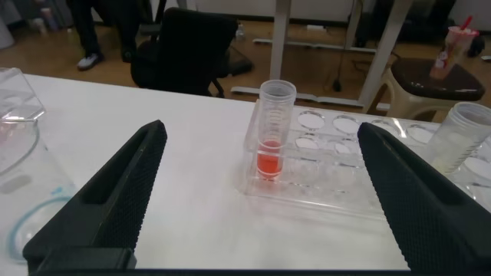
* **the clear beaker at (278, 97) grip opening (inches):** 1.1
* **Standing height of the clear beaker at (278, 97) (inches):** 4.7
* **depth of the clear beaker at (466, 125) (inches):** 7.2
